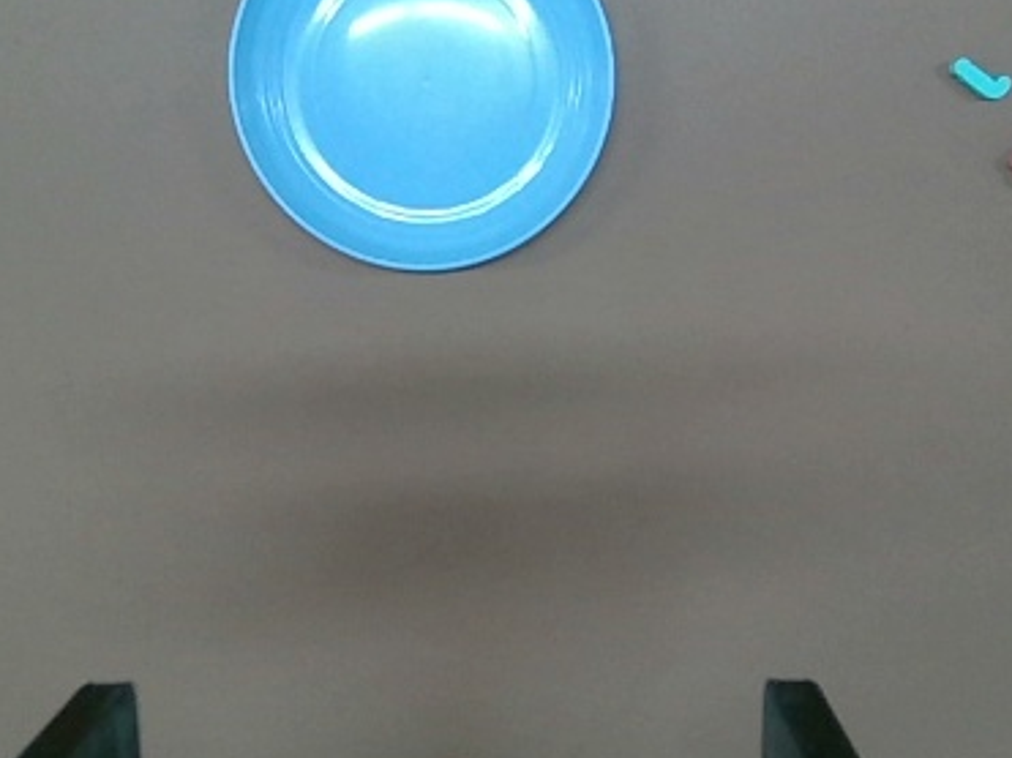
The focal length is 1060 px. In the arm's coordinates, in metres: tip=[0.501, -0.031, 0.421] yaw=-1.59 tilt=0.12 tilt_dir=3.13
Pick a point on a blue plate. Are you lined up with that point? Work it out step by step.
Blue plate: pixel (418, 58)
Where the gripper would land: (501, 255)
Gap right in the image: about -0.042 m
Gap up in the image: about 0.106 m
Image right, in the arm's axes = (cos(yaw), sin(yaw)) = (cos(-1.59), sin(-1.59)) = (-0.019, -1.000)
Image up, in the arm's axes = (-sin(yaw), cos(yaw)) = (1.000, -0.019)
Move = gap right * image right + gap up * image up = -0.042 * (-0.019, -1.000) + 0.106 * (1.000, -0.019) = (0.107, 0.040) m
Goal = tip + move = (0.501, -0.031) + (0.107, 0.040) = (0.608, 0.009) m
Length of the move = sqrt(0.107^2 + 0.040^2) = 0.114 m
Lined up (within 0.02 m)? 0.114 >= 0.02, so no
